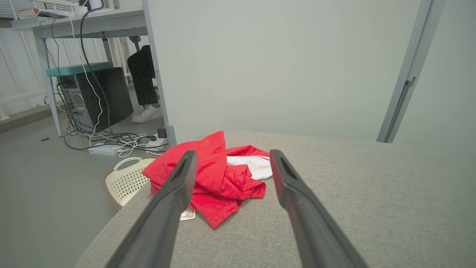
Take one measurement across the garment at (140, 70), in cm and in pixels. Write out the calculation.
Real size ≈ 46.5 cm
Edges: (137, 51), (148, 104)
Size in pixels = √((148 - 137)² + (104 - 51)²) = 54 px
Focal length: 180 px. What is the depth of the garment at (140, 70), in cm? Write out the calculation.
Depth = focal length · real size / size in pixels = 180 · 46.5 / 54 = 155.0 cm
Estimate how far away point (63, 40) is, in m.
2.05
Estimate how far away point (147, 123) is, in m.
1.69
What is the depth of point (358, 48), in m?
0.62
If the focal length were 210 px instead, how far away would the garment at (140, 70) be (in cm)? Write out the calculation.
Depth = focal length · real size / size in pixels = 210 · 46.5 / 54 = 180.8 cm
